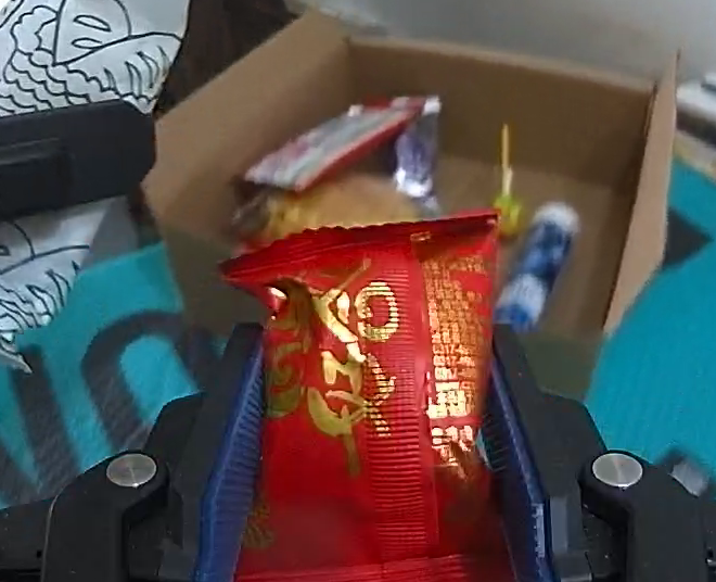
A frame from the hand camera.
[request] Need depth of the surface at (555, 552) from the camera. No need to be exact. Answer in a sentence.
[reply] Along the camera's viewing axis, the surface at (555, 552) is 3 inches out.
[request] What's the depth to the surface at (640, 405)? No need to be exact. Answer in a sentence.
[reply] The surface at (640, 405) is at a depth of 13 inches.
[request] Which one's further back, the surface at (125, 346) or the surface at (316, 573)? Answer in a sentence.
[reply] Depth comparison of the surface at (125, 346) and the surface at (316, 573): the farther is the surface at (125, 346).
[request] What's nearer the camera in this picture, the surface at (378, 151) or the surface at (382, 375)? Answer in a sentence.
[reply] Weighing the surface at (378, 151) against the surface at (382, 375) for camera distance, the nearer is the surface at (382, 375).
